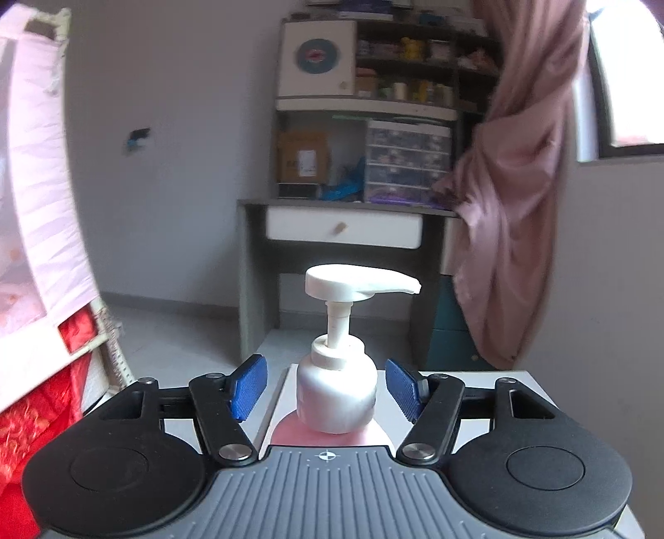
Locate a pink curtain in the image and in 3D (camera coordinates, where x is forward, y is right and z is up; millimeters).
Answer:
[515,207], at (1085, 783, 294)

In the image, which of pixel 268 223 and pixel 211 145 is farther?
pixel 211 145

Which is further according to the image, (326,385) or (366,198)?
(366,198)

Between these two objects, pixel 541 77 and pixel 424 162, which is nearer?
pixel 541 77

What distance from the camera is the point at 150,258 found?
6.877 ft

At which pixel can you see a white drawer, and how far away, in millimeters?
(345, 228), 1257 millimeters

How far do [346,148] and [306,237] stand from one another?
2.553 feet

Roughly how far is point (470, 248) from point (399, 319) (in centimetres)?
96.0

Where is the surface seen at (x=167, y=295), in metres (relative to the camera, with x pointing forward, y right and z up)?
(2.137, -1.148, -0.112)

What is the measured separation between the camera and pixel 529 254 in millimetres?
1100

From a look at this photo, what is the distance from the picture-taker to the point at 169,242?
2046mm

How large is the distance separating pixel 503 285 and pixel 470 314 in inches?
7.43

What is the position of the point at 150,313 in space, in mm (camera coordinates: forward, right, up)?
(2090, -1275, -248)

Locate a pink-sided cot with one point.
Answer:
(37, 207)

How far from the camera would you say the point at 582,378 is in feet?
2.470

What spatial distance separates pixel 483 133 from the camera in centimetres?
118.1

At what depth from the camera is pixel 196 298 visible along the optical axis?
210.6 cm

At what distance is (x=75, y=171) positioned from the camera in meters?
2.017

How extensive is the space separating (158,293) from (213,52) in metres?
1.826

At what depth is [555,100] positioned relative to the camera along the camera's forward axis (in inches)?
31.41
